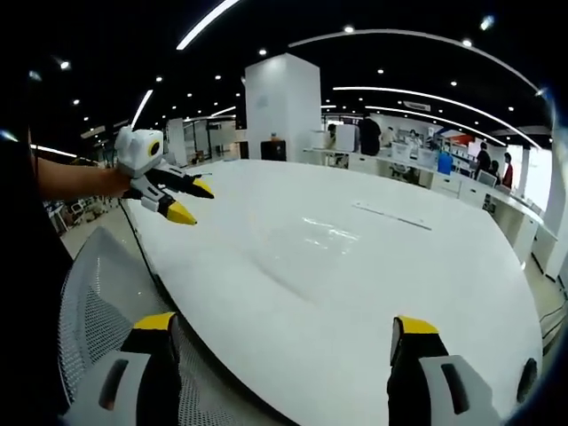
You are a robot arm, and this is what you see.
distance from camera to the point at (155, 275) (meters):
0.32
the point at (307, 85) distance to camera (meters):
2.65
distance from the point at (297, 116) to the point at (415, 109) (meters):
4.69
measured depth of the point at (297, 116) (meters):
2.69
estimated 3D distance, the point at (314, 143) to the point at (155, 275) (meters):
3.01
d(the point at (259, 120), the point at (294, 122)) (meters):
0.63
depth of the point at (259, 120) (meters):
2.85
